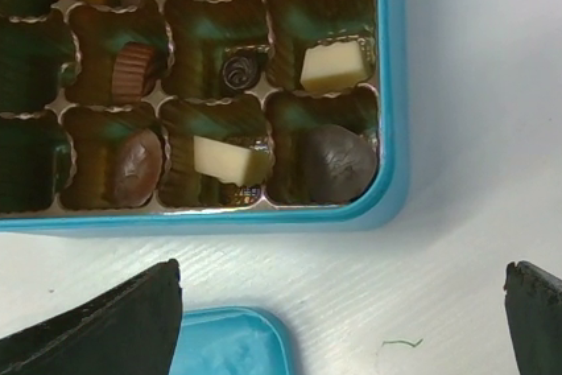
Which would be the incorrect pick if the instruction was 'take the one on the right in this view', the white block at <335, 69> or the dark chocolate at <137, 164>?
the dark chocolate

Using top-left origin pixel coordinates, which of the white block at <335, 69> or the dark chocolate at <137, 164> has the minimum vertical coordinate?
the white block

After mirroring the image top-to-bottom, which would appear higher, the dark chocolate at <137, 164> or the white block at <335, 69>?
the dark chocolate

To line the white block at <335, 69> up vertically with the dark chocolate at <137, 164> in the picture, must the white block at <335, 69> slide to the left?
yes

